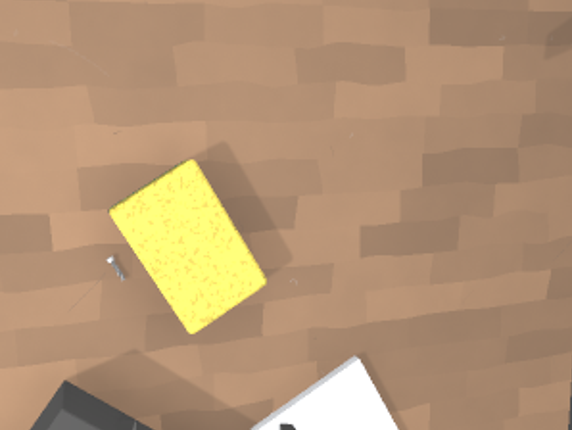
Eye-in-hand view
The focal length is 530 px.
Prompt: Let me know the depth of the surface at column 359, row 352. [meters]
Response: 0.409m

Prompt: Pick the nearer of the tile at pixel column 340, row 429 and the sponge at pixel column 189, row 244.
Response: the sponge

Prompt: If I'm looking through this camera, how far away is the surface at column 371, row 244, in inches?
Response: 15.9in

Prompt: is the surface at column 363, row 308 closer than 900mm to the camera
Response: yes

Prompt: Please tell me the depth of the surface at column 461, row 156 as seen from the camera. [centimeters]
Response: 42.6cm

